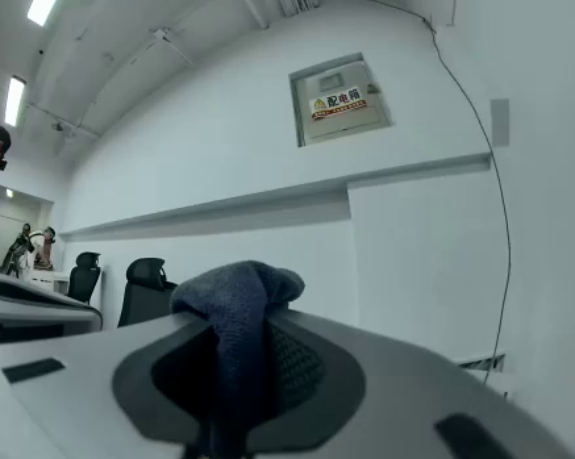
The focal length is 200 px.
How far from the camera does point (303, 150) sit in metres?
0.917

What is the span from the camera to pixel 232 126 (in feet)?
3.651

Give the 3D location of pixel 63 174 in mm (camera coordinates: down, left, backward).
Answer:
(-1048, 4590, -2426)

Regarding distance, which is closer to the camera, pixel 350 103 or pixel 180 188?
pixel 350 103

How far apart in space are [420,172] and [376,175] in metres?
0.190

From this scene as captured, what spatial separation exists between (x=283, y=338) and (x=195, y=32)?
2.294 meters

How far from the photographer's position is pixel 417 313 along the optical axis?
72.0 cm

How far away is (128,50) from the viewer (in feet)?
3.835

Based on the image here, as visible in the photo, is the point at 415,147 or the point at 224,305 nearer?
the point at 224,305

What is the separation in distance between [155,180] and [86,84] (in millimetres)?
2034

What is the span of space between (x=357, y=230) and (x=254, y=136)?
2.416 ft

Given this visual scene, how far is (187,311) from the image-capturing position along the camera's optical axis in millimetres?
92

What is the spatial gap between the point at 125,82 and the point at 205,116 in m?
1.546

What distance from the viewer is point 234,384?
0.282ft

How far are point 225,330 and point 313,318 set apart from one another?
4.1 cm

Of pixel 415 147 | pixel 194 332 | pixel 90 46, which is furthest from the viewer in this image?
pixel 90 46

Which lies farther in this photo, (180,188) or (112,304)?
(112,304)

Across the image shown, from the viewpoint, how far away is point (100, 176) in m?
1.796

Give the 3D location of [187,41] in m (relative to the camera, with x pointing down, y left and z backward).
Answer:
(-1.797, 0.869, -1.242)

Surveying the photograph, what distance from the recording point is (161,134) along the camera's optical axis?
140.2 cm

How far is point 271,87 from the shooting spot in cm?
106.3

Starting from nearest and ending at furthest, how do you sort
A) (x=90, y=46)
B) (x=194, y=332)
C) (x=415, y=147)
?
(x=194, y=332), (x=415, y=147), (x=90, y=46)

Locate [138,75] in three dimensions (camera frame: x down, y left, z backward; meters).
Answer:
(-1.734, 1.603, -1.434)
